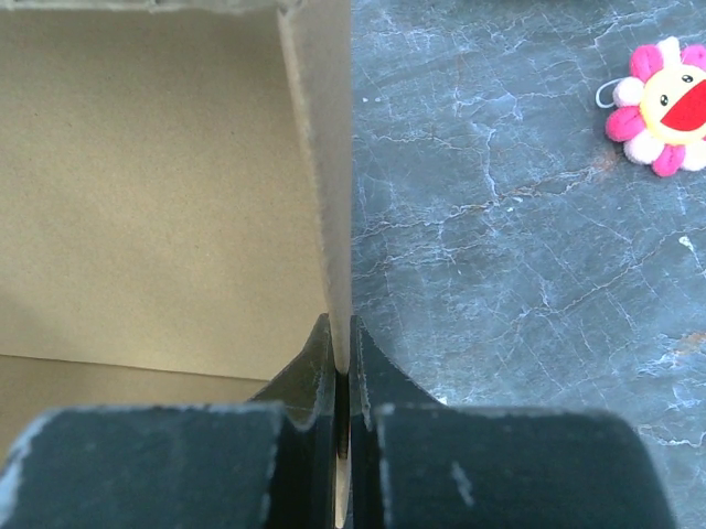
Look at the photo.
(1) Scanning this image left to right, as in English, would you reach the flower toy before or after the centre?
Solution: After.
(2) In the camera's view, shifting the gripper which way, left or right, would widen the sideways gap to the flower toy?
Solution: Left.
